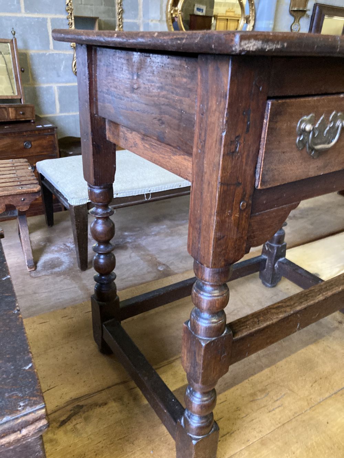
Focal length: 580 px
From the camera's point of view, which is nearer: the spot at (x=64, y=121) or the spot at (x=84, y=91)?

the spot at (x=84, y=91)

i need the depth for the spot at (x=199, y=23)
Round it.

3.9 metres

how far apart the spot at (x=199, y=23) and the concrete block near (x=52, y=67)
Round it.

1.0 metres

